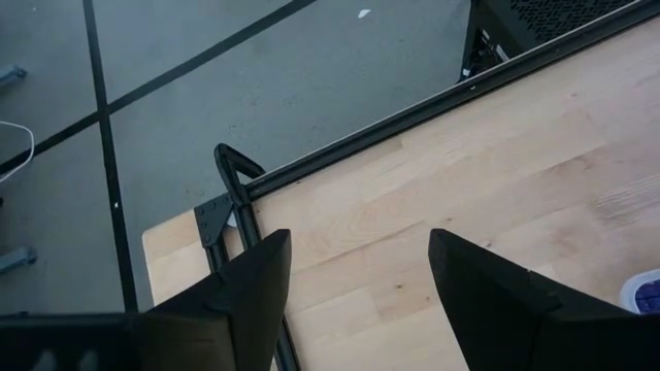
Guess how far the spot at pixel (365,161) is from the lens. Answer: 0.437m
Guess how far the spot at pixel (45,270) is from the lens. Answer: 1.649m
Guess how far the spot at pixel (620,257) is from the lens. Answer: 0.341m
